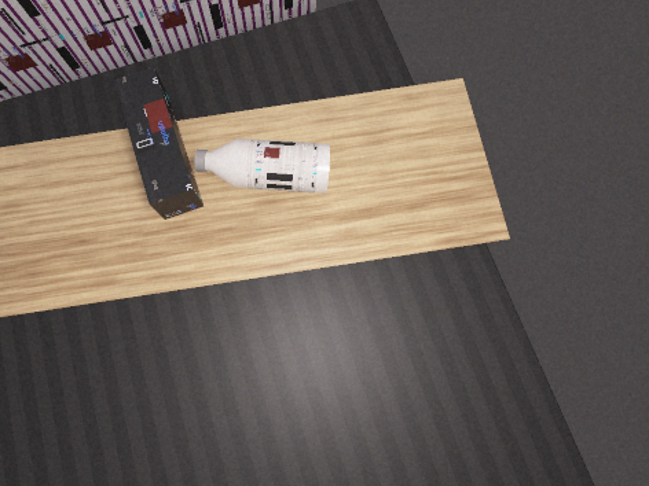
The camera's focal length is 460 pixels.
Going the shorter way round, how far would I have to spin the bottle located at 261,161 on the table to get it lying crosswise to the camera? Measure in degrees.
3
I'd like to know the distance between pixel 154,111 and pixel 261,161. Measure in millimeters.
154
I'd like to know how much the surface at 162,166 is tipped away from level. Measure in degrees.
0
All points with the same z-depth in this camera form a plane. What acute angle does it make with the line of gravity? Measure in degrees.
76
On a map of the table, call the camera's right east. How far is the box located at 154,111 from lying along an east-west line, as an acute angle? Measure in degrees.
69
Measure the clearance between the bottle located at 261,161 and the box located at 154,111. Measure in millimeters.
7
